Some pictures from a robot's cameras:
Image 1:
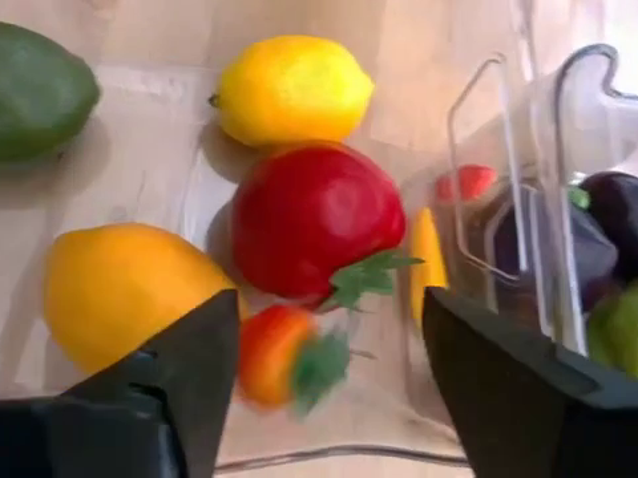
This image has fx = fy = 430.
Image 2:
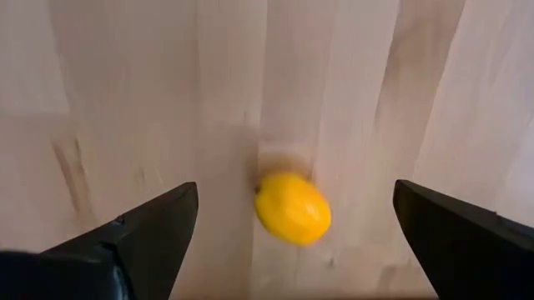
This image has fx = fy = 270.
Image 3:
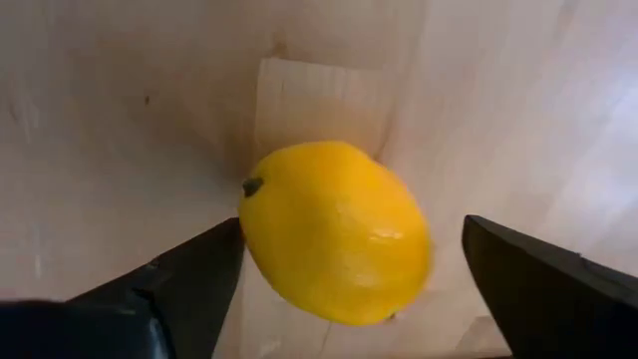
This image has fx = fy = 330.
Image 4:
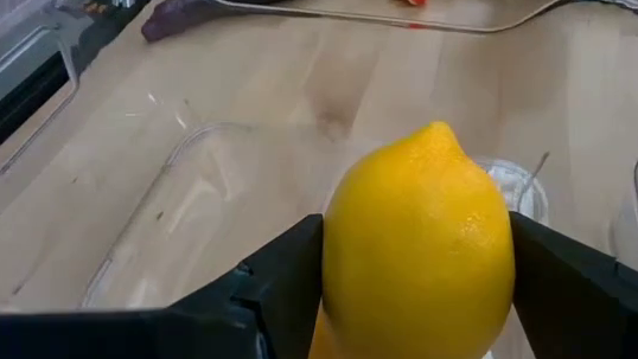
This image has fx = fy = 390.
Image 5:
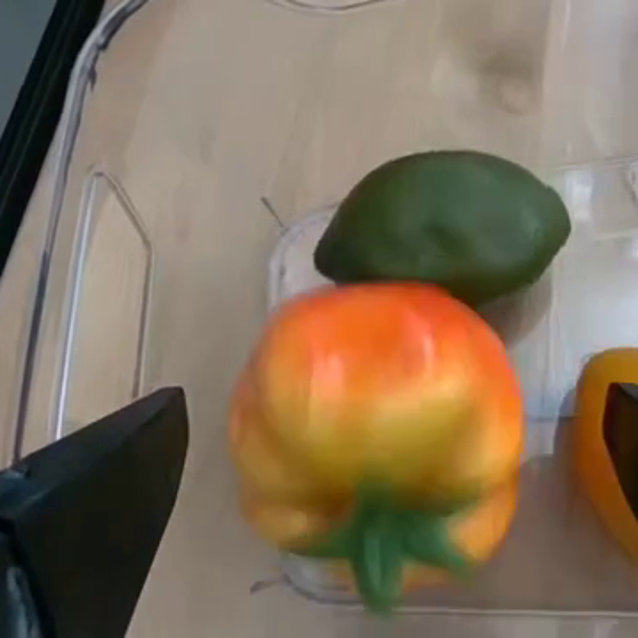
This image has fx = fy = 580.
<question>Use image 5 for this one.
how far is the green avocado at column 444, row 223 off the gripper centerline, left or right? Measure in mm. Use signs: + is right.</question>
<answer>21</answer>
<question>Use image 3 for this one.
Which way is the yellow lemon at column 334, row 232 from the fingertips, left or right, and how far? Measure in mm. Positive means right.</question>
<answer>-6</answer>
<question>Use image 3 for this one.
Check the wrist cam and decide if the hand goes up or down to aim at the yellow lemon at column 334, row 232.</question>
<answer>up</answer>
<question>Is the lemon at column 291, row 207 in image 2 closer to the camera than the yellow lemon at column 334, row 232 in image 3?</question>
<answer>no</answer>
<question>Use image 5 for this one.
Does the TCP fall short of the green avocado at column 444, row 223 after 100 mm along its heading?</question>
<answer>no</answer>
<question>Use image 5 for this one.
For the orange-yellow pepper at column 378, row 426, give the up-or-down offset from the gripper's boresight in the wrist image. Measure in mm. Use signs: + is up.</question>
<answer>-7</answer>
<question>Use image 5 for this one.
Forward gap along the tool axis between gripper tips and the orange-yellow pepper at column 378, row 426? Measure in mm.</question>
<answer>10</answer>
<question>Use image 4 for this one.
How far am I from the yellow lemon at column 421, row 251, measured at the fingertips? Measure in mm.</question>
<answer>28</answer>
